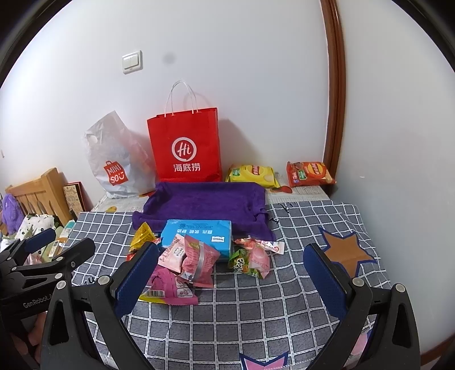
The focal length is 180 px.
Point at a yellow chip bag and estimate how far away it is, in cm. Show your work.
Position in the image: (261, 175)
Opposite edges: (229, 173), (275, 178)
Span in the image = sqrt((275 - 229)^2 + (178 - 173)^2) = 46 px
True span ≈ 16.8 cm
Distance = focal length * true span / span in the image = 180 * 16.8 / 46 = 65.7 cm
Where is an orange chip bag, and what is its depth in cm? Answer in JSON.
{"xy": [301, 172], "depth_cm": 63.2}
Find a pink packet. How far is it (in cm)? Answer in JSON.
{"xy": [201, 257], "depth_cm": 28.5}
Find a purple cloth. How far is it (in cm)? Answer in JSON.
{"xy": [239, 203], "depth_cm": 53.9}
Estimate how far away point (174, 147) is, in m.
0.544
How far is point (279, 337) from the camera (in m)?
0.214
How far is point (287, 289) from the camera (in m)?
0.291
